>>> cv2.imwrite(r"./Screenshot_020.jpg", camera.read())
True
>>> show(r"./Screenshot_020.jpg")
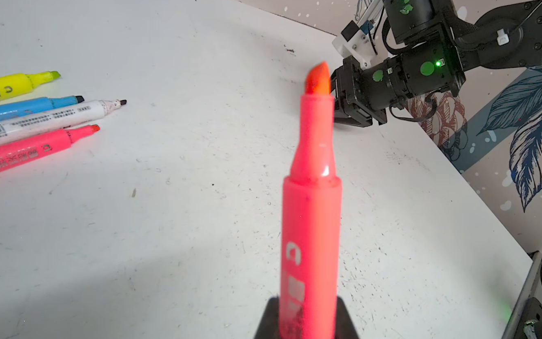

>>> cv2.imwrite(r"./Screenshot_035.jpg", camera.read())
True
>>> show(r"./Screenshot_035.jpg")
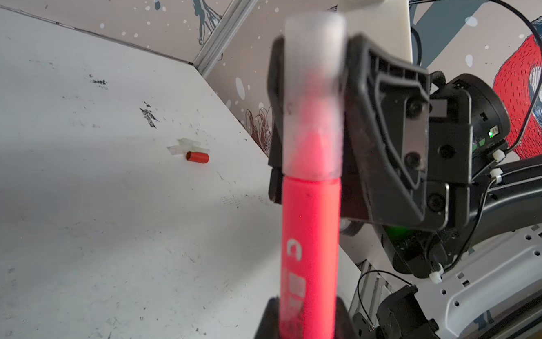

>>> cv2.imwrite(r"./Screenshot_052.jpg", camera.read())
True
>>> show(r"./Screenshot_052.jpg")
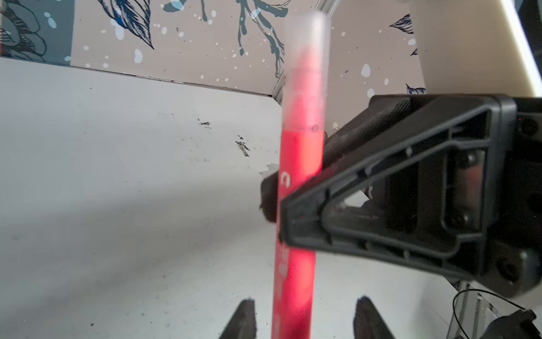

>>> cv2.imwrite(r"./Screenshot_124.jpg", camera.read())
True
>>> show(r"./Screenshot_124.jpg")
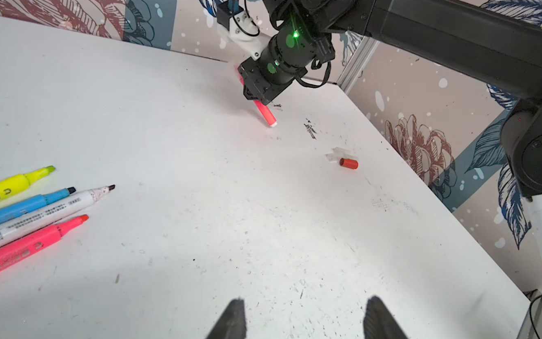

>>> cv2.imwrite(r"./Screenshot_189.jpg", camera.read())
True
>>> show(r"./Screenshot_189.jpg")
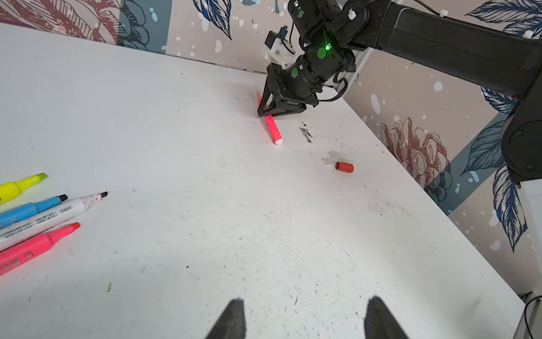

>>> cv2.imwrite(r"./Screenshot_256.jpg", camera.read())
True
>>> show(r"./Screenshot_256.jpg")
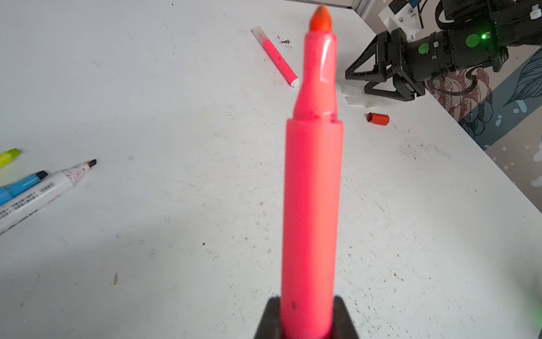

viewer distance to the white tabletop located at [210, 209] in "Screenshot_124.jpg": 0.360 meters
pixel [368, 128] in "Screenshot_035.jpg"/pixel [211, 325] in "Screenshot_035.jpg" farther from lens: pixel [211, 325] in "Screenshot_035.jpg"
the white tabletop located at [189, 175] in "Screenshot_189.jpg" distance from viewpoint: 0.394 meters
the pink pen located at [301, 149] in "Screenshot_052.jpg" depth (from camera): 0.093 meters
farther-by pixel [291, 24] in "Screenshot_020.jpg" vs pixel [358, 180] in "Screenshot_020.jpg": 0.256 meters
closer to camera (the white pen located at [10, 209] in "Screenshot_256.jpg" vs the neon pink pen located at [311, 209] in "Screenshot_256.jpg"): the neon pink pen
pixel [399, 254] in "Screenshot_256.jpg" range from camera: 0.330 meters
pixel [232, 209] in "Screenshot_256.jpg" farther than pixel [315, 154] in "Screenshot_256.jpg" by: 0.229 meters
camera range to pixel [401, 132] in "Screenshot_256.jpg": 0.478 meters
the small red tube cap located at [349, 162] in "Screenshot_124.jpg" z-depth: 0.555 meters
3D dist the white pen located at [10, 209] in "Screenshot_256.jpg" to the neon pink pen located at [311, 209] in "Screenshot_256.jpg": 0.249 meters
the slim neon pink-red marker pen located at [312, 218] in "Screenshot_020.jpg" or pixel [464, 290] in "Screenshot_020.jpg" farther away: pixel [464, 290] in "Screenshot_020.jpg"
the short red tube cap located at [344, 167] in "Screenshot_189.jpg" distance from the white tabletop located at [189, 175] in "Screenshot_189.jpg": 0.308 meters
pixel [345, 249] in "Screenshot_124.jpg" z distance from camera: 0.409 meters
